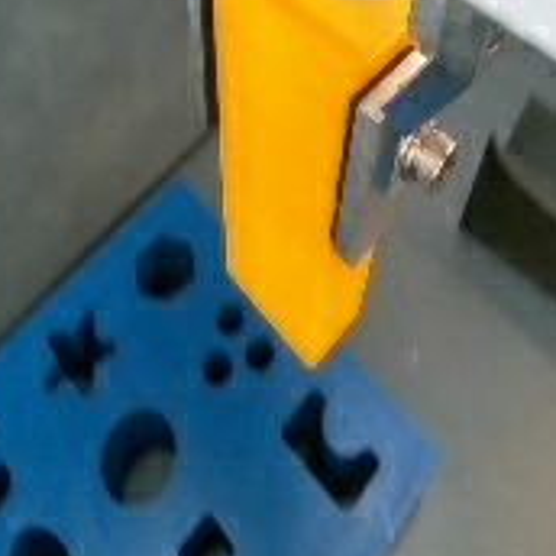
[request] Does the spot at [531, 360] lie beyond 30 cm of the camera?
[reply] Yes
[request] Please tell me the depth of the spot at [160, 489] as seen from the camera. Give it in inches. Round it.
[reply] Approximately 13 in
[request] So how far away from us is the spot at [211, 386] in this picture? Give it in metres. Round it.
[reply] Approximately 0.30 m
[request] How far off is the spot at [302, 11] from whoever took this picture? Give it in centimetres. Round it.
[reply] Approximately 12 cm
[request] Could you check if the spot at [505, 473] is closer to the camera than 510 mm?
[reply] Yes
